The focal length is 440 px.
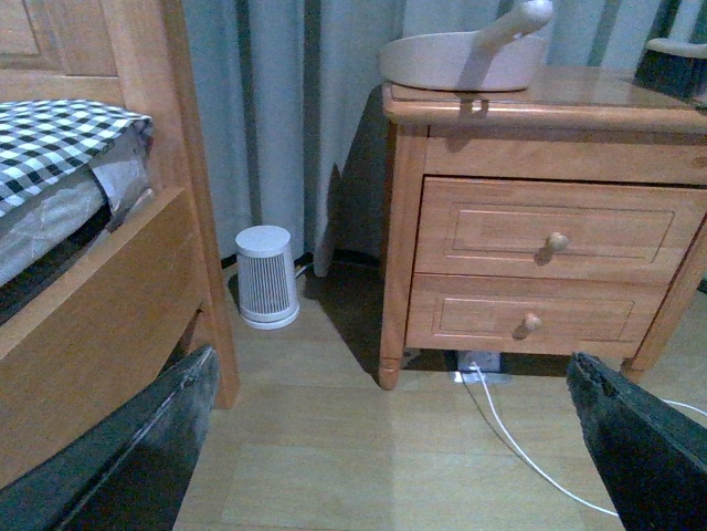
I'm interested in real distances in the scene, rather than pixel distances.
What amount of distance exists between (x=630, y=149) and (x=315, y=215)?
61.9 cm

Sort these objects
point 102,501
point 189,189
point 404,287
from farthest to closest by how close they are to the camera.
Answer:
point 404,287
point 189,189
point 102,501

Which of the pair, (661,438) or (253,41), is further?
(253,41)

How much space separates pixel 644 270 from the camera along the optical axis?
63.1cm

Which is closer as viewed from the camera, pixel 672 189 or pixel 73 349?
pixel 73 349

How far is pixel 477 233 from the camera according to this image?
24.29 inches

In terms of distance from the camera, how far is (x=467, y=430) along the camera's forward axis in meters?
0.720

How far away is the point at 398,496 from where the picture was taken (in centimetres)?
63.3

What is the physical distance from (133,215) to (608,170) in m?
0.566

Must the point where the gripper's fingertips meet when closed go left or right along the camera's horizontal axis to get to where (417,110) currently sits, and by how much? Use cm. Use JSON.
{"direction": "right", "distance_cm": 6.7}

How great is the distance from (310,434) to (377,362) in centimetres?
20.2

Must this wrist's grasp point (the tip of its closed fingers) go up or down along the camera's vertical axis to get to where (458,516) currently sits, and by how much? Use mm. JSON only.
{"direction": "down", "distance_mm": 318}

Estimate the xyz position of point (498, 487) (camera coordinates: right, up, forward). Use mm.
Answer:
(214, -315, 641)

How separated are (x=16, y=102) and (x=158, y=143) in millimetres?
151

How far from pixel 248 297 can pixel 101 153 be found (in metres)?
0.535

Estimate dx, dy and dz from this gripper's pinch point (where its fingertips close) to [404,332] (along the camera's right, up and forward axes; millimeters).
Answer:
(77, -79, 627)

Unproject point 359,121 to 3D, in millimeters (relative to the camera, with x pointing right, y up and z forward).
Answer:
(14, 311, 911)

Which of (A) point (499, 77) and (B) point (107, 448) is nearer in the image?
(B) point (107, 448)

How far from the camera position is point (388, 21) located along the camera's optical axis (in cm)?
80.9

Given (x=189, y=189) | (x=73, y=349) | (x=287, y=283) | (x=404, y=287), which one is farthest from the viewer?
(x=287, y=283)

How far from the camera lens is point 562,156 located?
548 millimetres

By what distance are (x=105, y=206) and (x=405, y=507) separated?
54.3cm

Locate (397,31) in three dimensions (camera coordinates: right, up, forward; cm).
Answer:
(8.2, 44.5, 81.3)

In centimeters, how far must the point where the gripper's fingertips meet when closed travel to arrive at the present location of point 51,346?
31.6

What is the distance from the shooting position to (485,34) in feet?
1.705

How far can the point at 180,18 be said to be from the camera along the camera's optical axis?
0.495m

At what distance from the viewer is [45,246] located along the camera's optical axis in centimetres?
36.1
